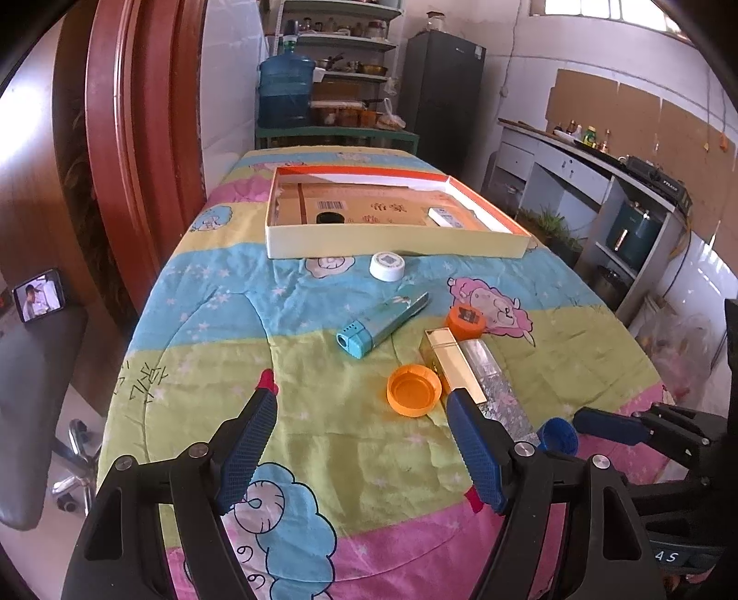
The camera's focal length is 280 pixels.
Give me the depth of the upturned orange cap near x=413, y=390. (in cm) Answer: Its depth is about 15.9 centimeters.
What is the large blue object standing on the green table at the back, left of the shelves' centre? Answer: A large water bottle
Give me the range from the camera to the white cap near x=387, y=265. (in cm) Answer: Estimated at 23.8 centimeters.
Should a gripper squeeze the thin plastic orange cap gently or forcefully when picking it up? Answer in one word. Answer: Gently
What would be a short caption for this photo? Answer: Robot gripper over a sheep-patterned quilt
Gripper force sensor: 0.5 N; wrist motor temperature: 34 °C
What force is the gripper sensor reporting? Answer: The gripper force sensor reports 0.5 N.
